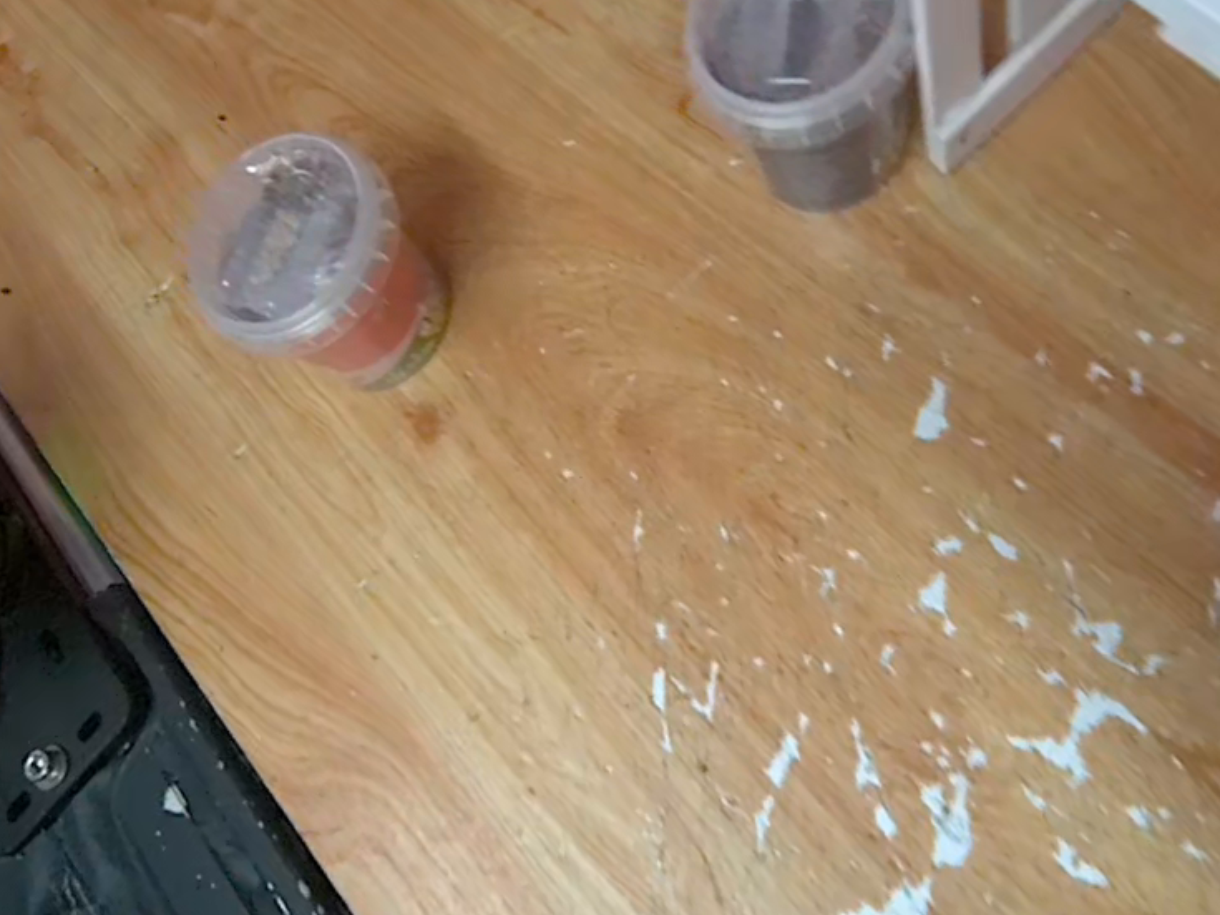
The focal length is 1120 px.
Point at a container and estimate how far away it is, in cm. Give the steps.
Location: (794, 37)
Edge pixels: (690, 79), (912, 45)
Apparent size = sqrt((912 - 690)^2 + (79 - 45)^2) = 225 px
True size: about 6.4 cm
Depth = focal length * true size / apparent size = 1120 * 6.4 / 225 = 31.9 cm
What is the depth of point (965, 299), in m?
0.351
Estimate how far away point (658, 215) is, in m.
0.393
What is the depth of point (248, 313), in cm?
35.1
